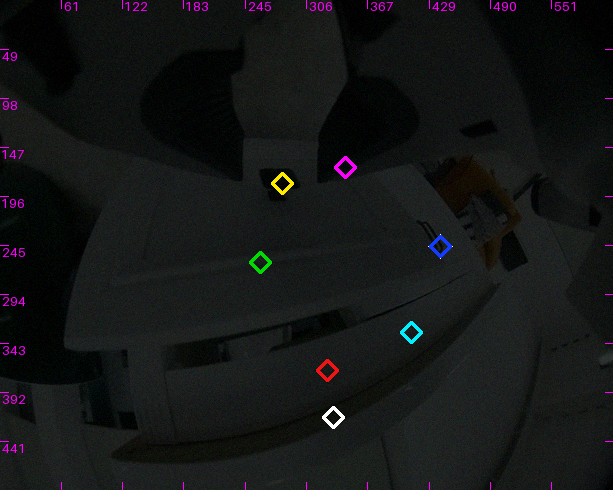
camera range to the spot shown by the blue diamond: 42.0 cm
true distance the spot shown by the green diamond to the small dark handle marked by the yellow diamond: 6.4 cm
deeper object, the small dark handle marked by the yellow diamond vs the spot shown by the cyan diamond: the spot shown by the cyan diamond
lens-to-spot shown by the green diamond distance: 10.3 cm
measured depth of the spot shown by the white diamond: 14.0 cm
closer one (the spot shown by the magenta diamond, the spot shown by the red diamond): the spot shown by the magenta diamond
